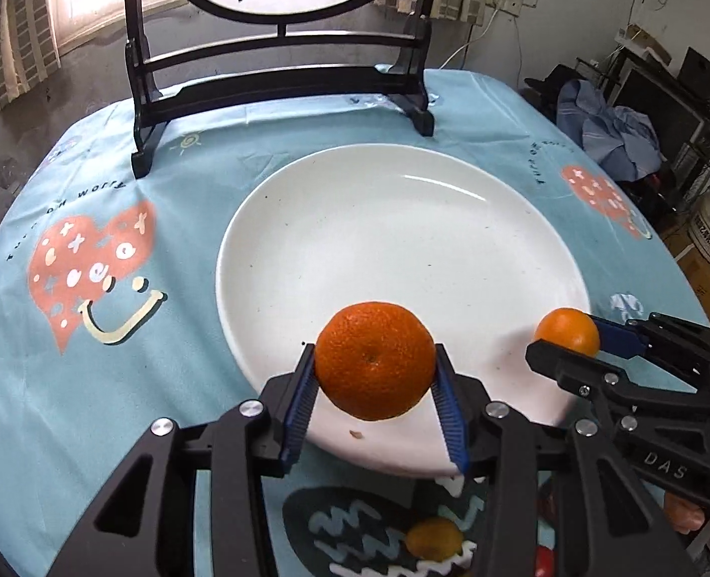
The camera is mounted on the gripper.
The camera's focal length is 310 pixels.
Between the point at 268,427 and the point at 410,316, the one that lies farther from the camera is the point at 410,316.
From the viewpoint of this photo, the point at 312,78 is 12.1 inches away.
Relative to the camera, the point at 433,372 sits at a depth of 4.3 inches.
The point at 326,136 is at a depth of 12.2 inches.
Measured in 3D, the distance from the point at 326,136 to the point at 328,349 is 10.9 inches.
